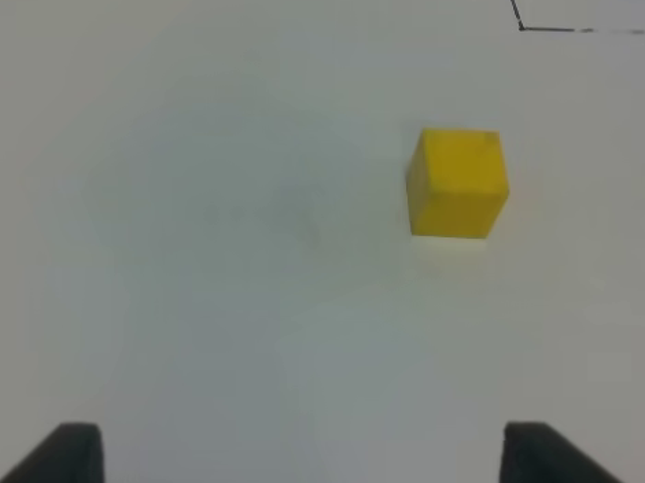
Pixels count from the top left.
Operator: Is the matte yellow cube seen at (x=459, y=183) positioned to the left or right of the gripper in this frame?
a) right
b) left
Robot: a)
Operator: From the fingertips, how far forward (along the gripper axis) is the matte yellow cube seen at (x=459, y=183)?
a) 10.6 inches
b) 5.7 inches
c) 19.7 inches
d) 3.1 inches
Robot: a)
